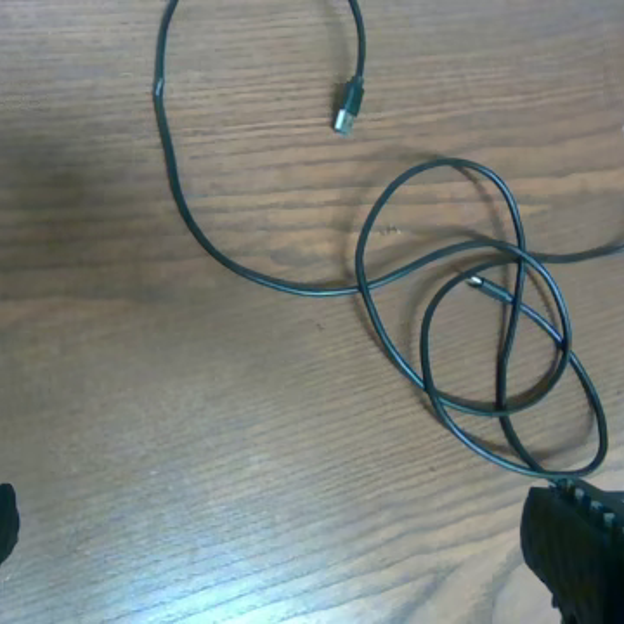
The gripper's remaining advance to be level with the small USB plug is 12 inches.
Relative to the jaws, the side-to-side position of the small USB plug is 2 inches right.
